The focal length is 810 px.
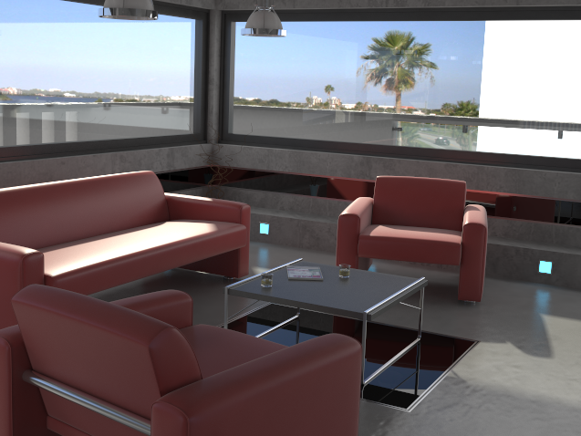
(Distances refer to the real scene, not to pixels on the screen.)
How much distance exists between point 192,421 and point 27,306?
88 centimetres

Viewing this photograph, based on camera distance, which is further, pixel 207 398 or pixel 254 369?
pixel 254 369

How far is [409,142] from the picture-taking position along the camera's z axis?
8.29m

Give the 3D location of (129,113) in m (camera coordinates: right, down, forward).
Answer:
(-1.61, -1.05, 8.06)

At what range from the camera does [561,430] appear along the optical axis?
4.16 meters

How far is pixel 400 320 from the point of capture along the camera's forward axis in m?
5.96

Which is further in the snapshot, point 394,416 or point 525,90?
point 525,90

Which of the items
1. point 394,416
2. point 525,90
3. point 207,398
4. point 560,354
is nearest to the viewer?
point 207,398

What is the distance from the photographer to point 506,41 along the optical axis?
303 inches

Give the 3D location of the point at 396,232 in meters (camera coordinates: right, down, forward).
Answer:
(0.86, 0.11, 6.61)

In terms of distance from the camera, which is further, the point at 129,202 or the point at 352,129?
the point at 352,129

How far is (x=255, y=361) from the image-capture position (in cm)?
300

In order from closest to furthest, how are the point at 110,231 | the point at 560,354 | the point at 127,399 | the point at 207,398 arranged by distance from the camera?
1. the point at 207,398
2. the point at 127,399
3. the point at 560,354
4. the point at 110,231

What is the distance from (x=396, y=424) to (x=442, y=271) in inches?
142

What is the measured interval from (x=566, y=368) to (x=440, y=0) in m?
4.04

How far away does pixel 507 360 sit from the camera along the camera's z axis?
519 cm

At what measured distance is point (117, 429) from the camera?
3.01m

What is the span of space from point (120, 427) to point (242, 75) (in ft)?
21.6

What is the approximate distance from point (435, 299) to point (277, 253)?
2016 millimetres

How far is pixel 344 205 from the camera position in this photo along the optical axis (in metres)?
8.52

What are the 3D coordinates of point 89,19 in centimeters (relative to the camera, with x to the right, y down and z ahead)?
(-185, -183, 740)

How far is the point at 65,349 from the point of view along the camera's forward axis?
3.01 m

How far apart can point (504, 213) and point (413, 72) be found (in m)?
1.69
